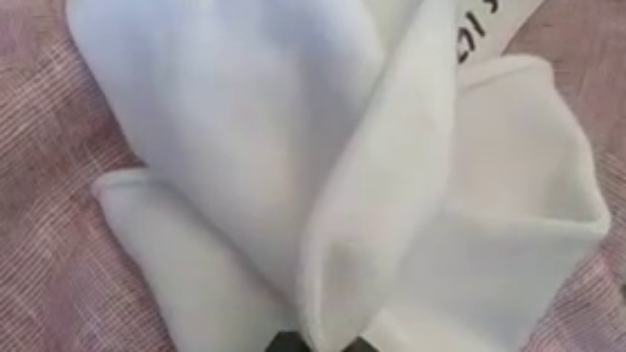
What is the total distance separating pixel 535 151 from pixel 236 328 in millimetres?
63

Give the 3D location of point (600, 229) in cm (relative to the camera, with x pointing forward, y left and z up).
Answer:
(13.1, -5.0, -1.0)

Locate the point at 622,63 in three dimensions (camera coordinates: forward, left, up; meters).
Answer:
(0.165, -0.066, 0.024)

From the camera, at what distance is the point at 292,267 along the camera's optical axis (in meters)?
0.11

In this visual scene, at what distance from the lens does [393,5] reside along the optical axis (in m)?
0.13

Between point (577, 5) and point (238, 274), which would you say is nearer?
point (238, 274)

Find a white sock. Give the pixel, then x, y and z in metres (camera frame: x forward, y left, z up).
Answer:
(339,95), at (0.123, -0.004, 0.013)

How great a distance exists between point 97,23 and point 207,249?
4.6 cm

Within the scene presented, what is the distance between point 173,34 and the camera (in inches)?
4.93

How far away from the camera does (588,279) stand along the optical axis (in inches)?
5.44

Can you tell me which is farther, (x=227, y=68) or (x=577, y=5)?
(x=577, y=5)

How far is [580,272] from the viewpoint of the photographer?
0.14 meters

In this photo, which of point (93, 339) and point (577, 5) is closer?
point (93, 339)

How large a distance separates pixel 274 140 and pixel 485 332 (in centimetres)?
4.9

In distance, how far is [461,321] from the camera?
125mm

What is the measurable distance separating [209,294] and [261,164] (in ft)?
0.08

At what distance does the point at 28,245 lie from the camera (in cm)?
12.2

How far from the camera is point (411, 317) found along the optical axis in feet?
0.40
